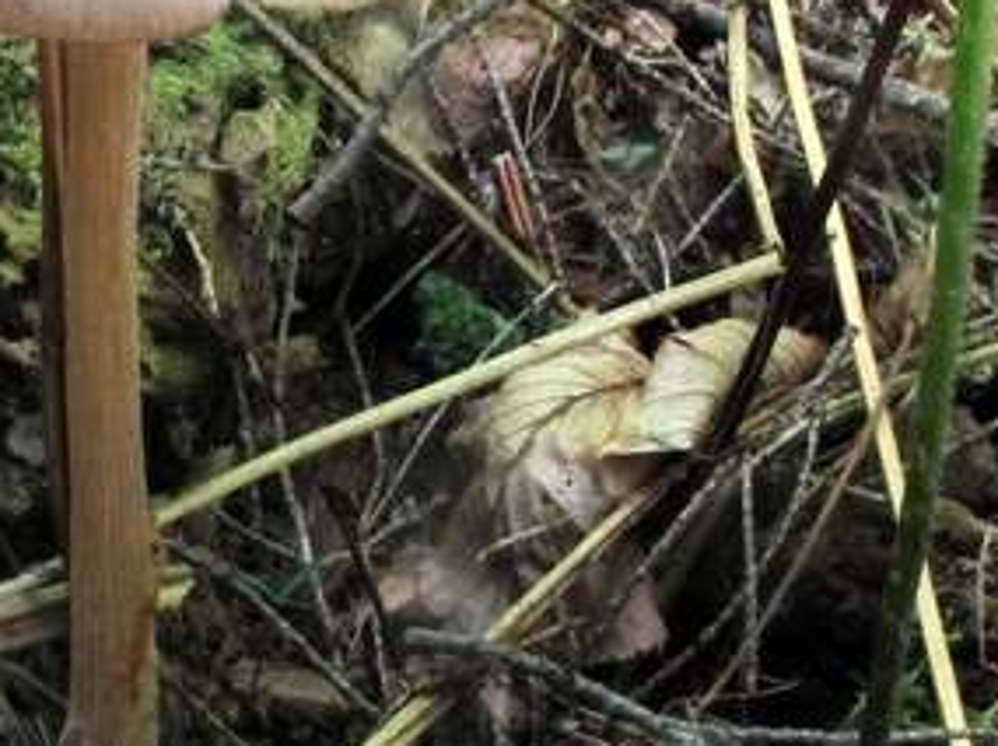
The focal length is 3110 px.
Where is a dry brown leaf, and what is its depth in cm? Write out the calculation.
Pixel: (709, 380)
Edge pixels: (614, 446), (796, 330)
Size in the image = √((796 − 614)² + (446 − 330)²) = 216 px
Actual size ≈ 2.4 cm
Distance = focal length × actual size / size in the image = 3110 × 2.4 / 216 = 34.6 cm
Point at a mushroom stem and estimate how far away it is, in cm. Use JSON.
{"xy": [106, 457], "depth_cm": 29.3}
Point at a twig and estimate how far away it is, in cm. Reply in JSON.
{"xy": [891, 446], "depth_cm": 34.2}
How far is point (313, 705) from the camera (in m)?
0.335
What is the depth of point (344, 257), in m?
0.375
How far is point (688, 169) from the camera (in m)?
0.394
